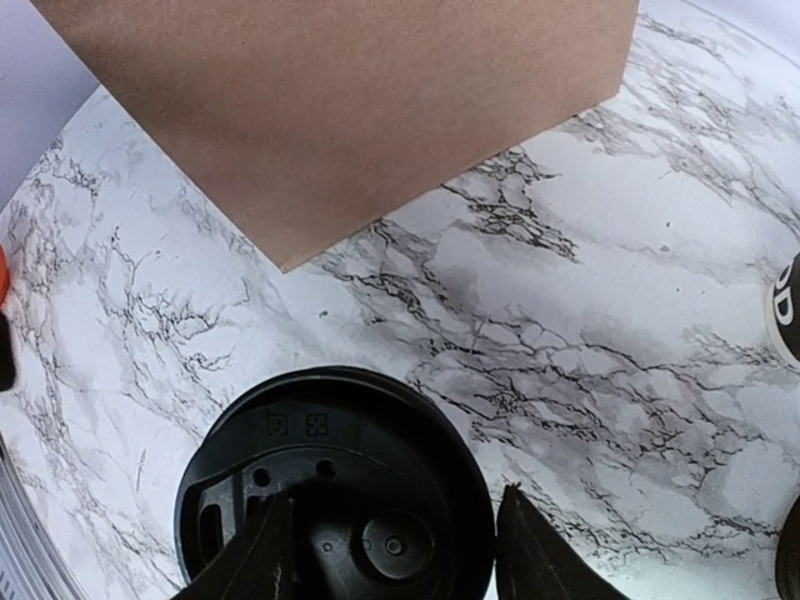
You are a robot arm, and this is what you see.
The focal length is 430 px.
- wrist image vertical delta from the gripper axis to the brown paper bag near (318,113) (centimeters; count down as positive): -8.3
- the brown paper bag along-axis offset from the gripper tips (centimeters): 13.2
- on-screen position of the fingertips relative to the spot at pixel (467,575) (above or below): above
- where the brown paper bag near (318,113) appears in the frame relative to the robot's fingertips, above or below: above
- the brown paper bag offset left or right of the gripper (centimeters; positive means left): 3.2
